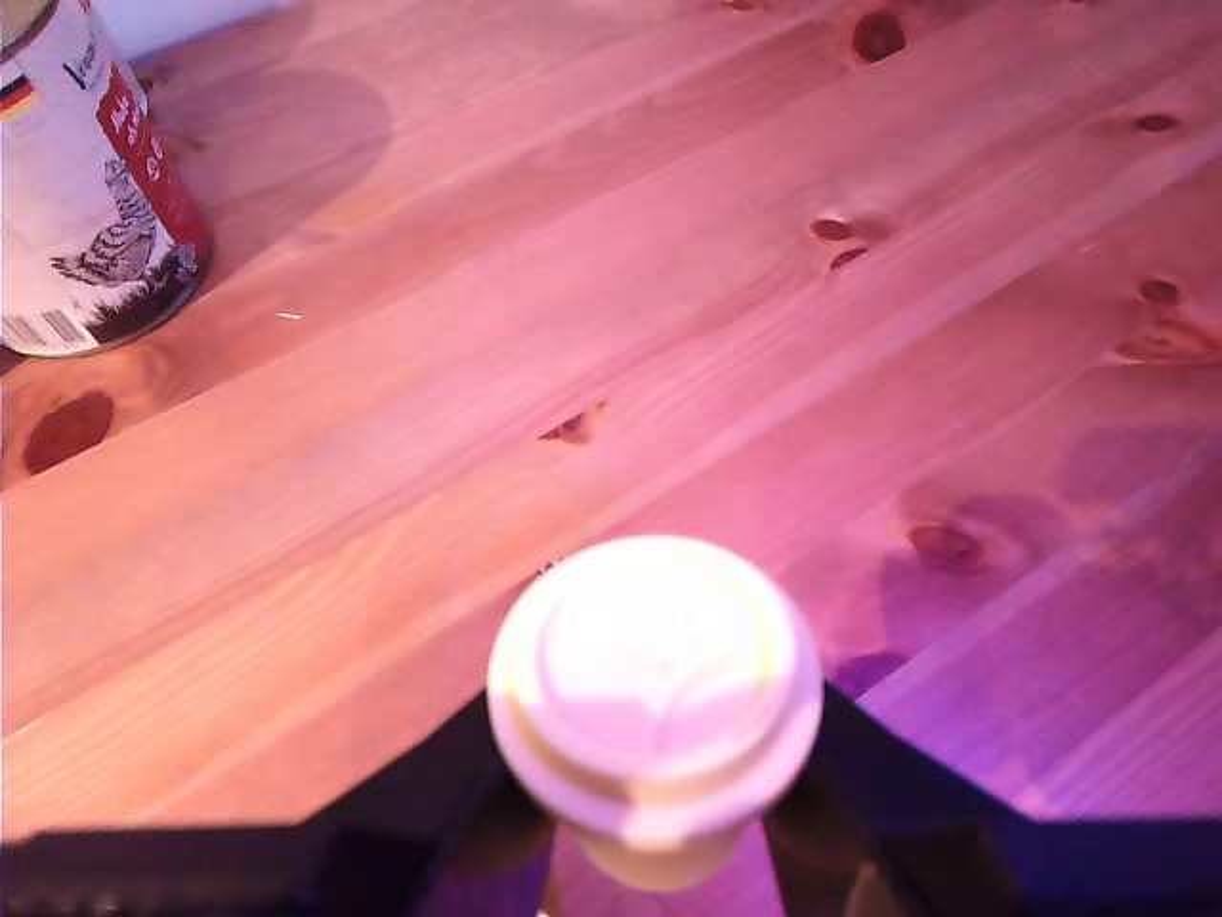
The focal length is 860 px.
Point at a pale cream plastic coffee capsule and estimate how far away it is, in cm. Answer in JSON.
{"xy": [653, 698], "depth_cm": 8.2}
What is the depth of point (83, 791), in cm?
25.8
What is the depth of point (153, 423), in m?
0.331
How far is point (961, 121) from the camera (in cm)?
40.1
